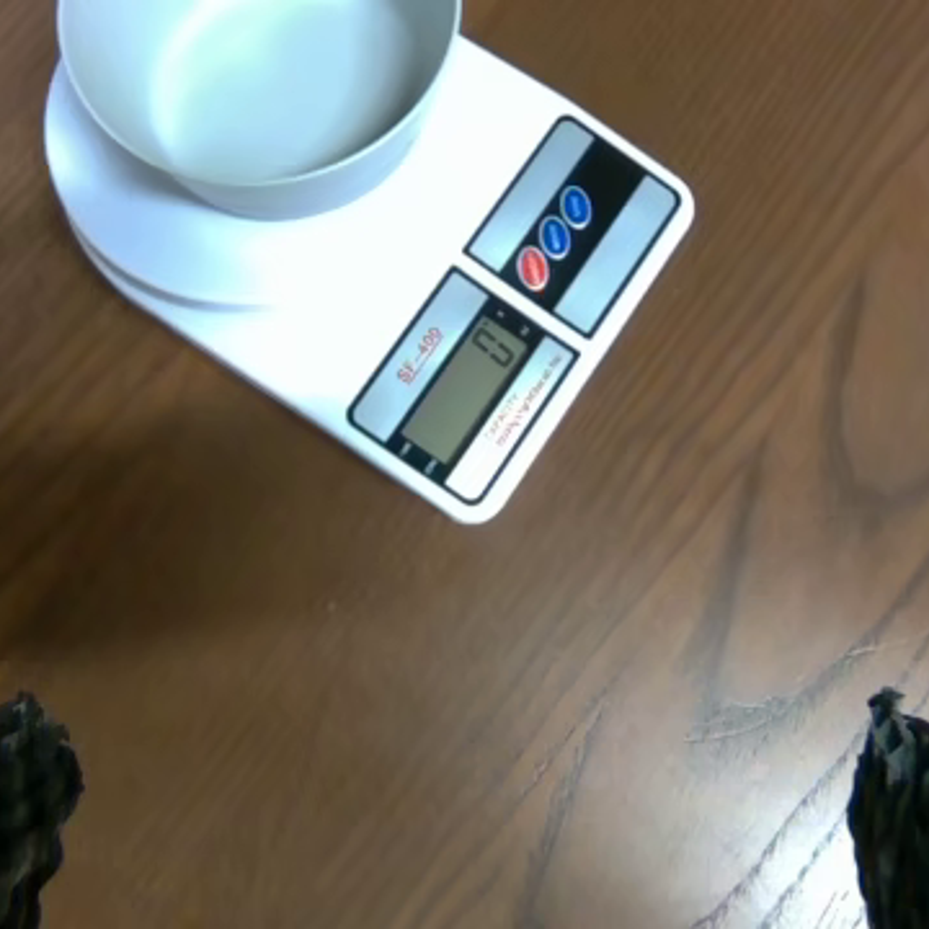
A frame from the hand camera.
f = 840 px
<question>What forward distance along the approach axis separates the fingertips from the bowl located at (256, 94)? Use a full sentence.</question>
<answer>In the gripper's forward direction, the gap from the tips to the bowl located at (256, 94) measures 0.241m.</answer>
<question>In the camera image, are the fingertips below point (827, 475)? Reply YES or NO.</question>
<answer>YES.</answer>
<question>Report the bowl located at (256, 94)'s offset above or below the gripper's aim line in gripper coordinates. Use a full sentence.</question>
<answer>In the gripper's own frame, the vertical correction needed to align with the bowl located at (256, 94) is 0.060m up.</answer>
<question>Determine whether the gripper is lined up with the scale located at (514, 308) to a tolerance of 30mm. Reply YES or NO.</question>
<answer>YES</answer>
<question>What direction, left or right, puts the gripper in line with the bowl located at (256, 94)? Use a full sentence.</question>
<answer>Relative to my fingers, the bowl located at (256, 94) is on my left.</answer>
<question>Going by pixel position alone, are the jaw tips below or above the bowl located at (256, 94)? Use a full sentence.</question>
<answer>In the picture, the jaw tips are below the bowl located at (256, 94).</answer>
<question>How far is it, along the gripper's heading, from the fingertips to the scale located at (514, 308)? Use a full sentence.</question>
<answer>The forward distance from the fingertips along the gripper's axis to the scale located at (514, 308) is 0.221m.</answer>
